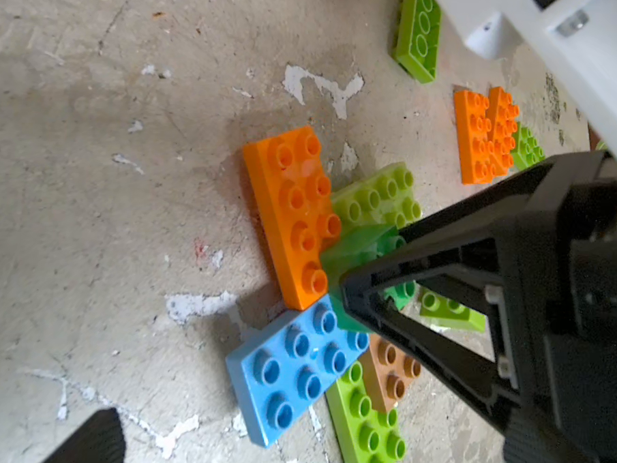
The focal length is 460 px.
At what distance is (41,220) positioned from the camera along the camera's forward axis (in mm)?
135

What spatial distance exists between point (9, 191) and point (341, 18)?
17.5 cm

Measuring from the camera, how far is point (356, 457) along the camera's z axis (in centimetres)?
21.8

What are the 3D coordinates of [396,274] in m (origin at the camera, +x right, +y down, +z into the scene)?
(0.030, 0.013, 0.159)

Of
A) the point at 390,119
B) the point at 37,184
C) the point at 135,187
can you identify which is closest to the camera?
the point at 37,184

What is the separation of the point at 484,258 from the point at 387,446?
0.442 ft

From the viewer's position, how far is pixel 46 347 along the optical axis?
13.7 cm

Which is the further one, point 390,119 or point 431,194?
point 431,194

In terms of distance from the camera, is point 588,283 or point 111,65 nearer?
point 588,283

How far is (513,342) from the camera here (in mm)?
123

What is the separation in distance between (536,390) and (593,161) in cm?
7.5

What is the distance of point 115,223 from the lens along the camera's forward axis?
0.15 metres

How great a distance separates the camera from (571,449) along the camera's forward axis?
8.3 centimetres

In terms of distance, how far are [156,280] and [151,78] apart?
6.5cm

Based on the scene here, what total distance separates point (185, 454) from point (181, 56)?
0.433 feet

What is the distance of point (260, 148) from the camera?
176mm

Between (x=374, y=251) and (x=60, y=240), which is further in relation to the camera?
(x=374, y=251)

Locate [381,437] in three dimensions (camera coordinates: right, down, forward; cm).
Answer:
(3.5, 9.0, 22.9)

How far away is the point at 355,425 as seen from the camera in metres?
0.22

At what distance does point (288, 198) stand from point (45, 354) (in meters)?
0.09

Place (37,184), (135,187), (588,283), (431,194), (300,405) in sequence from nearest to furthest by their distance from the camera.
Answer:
1. (588,283)
2. (37,184)
3. (135,187)
4. (300,405)
5. (431,194)

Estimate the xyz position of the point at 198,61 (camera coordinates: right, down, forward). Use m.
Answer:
(-0.042, -0.062, 0.172)

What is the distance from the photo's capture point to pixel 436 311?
10.83 inches
